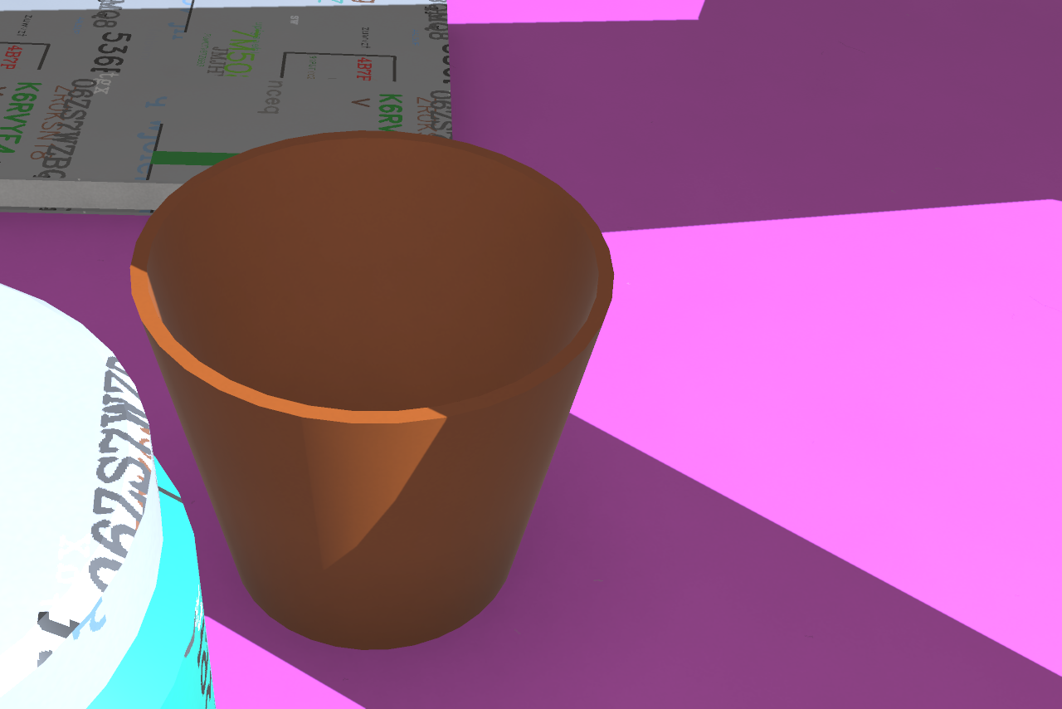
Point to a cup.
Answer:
[372, 326]

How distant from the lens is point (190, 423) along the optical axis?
256mm

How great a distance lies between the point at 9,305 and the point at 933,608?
228mm

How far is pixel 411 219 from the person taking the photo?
307mm

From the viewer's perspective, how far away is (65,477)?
133 mm

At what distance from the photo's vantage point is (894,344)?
0.384 m

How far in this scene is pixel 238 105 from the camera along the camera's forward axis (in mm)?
430

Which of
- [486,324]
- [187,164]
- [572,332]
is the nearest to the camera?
[572,332]

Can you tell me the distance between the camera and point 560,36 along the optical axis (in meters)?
0.505

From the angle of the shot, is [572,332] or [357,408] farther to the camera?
[357,408]

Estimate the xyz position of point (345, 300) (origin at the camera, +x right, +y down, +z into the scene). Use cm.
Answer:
(-4.2, -1.2, 31.6)

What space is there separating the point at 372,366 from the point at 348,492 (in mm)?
83

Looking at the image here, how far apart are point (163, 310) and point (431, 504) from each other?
0.212ft

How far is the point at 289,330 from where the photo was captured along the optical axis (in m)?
0.313

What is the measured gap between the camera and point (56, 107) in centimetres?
42.1

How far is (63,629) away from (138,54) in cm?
35.9

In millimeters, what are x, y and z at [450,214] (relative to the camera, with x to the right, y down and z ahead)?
(-18, -31, 304)

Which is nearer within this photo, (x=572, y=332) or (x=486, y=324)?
(x=572, y=332)
